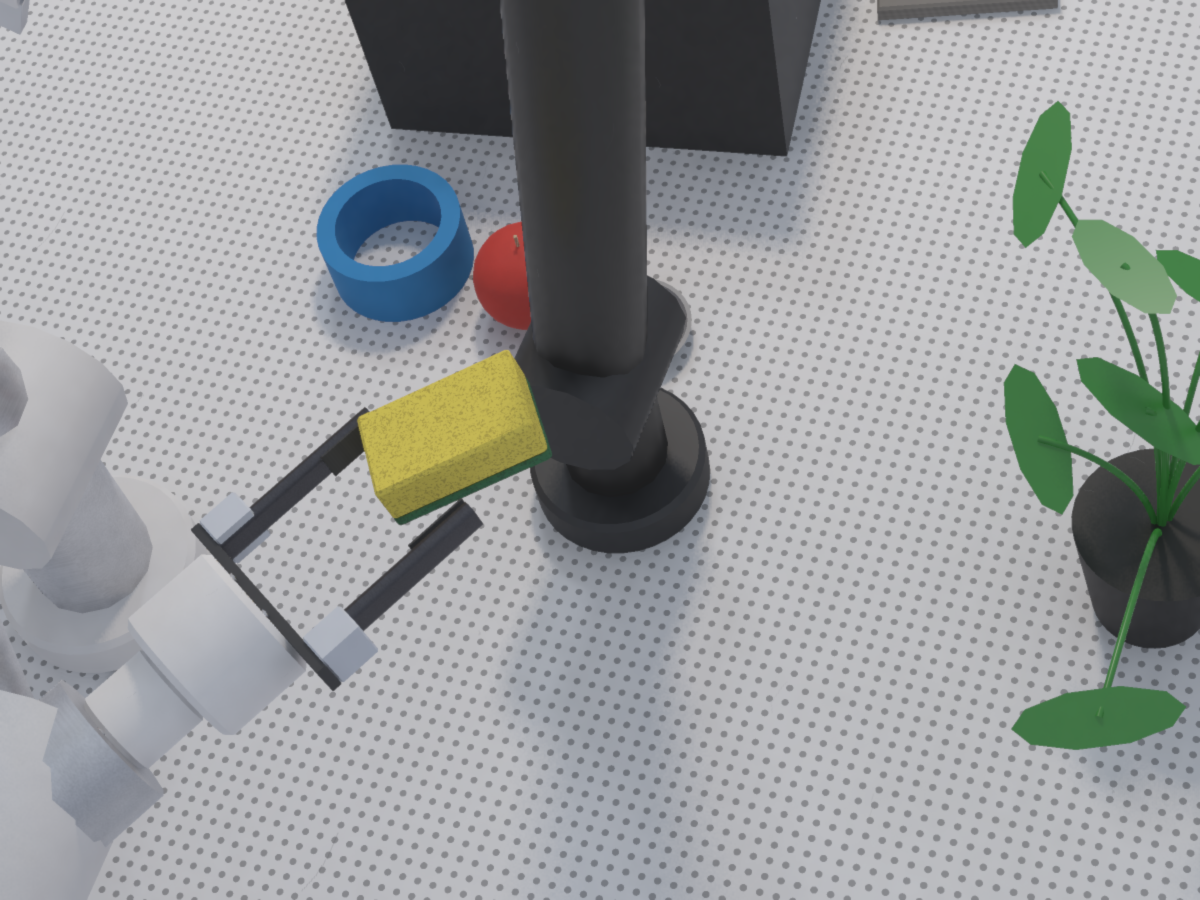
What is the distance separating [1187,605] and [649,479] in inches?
13.33

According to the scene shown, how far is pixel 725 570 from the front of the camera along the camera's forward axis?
131.1 centimetres

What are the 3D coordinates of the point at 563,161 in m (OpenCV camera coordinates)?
(-0.018, -0.141, 1.015)

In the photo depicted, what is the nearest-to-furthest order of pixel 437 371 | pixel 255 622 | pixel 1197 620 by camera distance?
pixel 255 622 < pixel 1197 620 < pixel 437 371

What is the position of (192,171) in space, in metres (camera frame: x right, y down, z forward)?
(-0.306, -0.209, 1.559)

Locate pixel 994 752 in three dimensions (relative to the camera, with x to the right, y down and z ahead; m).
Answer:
(0.232, 0.178, 1.220)

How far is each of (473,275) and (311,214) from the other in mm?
176

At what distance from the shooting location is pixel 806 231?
144.2 cm

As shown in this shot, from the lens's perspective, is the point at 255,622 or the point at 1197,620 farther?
the point at 1197,620

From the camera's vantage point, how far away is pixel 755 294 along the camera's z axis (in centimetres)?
142.0

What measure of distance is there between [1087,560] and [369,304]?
1.761 ft

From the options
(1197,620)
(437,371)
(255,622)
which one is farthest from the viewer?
(437,371)

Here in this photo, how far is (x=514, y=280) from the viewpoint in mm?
1380

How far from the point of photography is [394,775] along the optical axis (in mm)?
1272

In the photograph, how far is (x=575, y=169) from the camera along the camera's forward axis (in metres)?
1.02

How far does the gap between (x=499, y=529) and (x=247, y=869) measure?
26.9cm

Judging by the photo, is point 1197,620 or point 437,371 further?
point 437,371

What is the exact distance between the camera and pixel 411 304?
1440 mm

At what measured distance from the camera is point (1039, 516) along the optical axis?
1297mm

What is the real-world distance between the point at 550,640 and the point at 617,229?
13.00 inches

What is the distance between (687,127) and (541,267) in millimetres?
397

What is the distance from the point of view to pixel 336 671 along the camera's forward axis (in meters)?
1.02
